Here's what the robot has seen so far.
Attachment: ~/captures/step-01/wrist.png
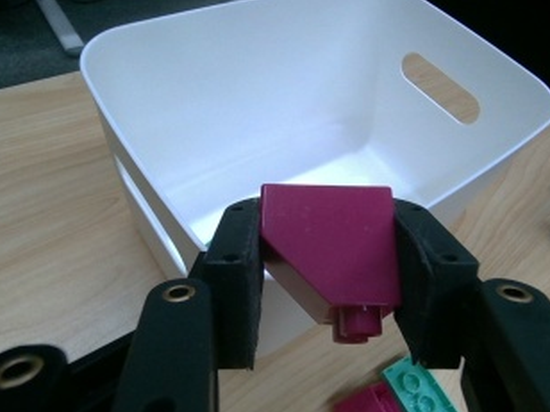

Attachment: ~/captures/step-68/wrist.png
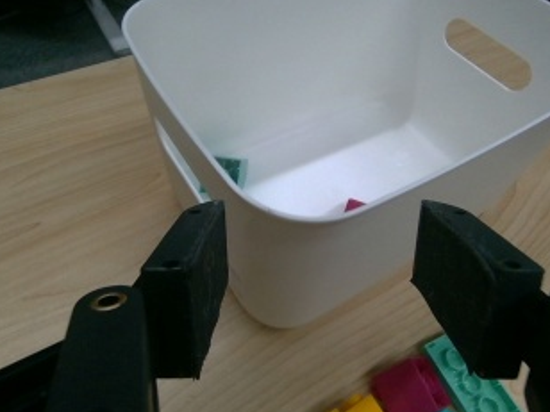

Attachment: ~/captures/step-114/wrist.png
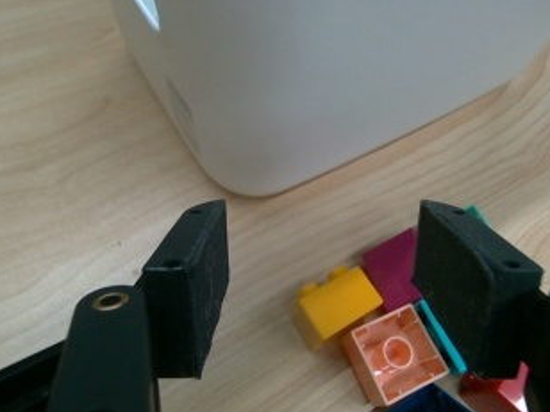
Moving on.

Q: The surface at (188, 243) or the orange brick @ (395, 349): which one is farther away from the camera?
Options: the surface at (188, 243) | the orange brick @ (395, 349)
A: the orange brick @ (395, 349)
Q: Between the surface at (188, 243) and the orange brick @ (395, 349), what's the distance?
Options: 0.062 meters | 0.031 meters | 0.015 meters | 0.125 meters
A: 0.125 meters
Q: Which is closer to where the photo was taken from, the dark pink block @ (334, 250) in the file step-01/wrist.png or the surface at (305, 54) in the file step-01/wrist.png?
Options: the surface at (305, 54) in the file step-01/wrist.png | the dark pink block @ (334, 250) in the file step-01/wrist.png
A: the dark pink block @ (334, 250) in the file step-01/wrist.png
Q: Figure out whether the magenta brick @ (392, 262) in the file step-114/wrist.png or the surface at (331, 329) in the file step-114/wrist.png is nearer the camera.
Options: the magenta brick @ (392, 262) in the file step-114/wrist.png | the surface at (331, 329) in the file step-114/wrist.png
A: the surface at (331, 329) in the file step-114/wrist.png
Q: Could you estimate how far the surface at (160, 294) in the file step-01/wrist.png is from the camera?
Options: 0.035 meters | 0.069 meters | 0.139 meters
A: 0.069 meters
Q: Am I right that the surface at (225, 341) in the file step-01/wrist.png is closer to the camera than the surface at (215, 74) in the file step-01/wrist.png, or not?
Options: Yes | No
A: Yes
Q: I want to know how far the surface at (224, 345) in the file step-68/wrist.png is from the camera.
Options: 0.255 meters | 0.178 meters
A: 0.255 meters
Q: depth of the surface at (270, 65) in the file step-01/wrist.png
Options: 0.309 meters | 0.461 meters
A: 0.309 meters
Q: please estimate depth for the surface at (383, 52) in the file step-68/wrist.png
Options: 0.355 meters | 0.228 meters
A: 0.355 meters
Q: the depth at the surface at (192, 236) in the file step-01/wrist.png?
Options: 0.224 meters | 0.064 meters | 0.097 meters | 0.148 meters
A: 0.148 meters
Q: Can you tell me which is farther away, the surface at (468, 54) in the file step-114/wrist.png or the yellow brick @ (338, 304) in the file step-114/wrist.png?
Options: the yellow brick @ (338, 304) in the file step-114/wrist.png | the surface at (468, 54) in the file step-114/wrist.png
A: the surface at (468, 54) in the file step-114/wrist.png
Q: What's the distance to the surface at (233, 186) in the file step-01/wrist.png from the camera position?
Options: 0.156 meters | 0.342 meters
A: 0.342 meters
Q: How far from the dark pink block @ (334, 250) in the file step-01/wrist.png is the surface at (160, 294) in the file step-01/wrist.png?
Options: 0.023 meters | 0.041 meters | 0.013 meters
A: 0.041 meters
